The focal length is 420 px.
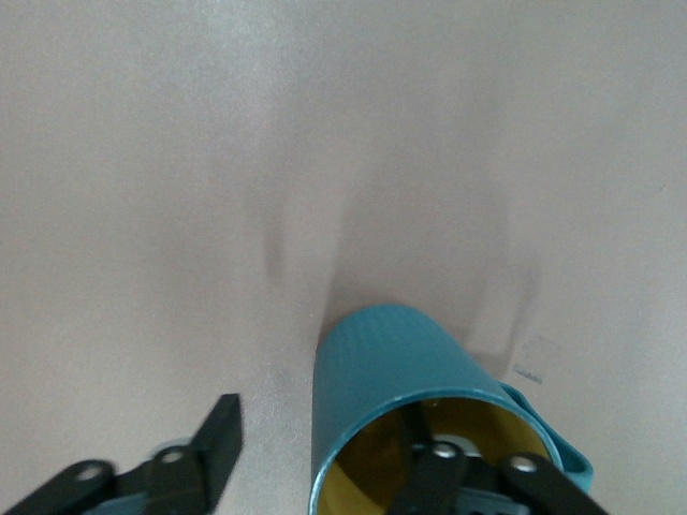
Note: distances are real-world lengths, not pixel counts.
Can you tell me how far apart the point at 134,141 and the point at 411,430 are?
0.174m

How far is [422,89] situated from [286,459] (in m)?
0.207

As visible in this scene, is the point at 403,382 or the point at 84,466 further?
the point at 403,382

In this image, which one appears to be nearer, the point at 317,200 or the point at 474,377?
the point at 474,377

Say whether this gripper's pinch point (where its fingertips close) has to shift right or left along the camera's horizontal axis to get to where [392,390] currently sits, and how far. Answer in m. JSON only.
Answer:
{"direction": "right", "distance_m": 0.026}

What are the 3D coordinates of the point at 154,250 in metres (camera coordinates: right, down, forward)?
(-0.094, -0.004, 0.203)

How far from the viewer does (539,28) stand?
19.7 centimetres

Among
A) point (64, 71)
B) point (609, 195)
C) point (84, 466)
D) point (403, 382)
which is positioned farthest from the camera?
point (609, 195)

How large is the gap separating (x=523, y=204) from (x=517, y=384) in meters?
0.100

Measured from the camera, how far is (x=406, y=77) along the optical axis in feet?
0.644

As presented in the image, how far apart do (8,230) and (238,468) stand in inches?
6.61

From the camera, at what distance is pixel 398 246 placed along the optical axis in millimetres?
212

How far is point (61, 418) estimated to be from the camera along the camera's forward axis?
21.5 centimetres

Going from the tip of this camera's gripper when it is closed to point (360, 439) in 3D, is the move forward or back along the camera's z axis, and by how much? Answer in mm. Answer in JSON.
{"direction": "forward", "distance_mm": 43}

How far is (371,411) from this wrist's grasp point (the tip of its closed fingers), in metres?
0.041

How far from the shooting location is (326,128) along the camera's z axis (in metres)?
0.198

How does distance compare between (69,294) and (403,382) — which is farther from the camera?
(69,294)

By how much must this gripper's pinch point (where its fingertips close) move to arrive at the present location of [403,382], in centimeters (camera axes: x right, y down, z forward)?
(3.0, -1.9, -2.6)

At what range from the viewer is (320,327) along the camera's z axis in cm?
21.7

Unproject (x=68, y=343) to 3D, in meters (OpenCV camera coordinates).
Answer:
(-0.141, 0.043, 0.208)

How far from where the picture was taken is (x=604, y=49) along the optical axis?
0.201 m

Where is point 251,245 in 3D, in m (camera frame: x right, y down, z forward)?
(-0.047, -0.007, 0.206)

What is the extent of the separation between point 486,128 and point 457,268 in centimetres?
7.1

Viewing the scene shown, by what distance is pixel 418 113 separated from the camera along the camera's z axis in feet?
0.656

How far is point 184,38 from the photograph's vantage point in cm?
18.6

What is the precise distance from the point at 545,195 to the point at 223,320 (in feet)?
0.580

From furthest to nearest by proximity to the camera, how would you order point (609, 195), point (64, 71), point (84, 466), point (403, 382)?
point (609, 195) → point (64, 71) → point (403, 382) → point (84, 466)
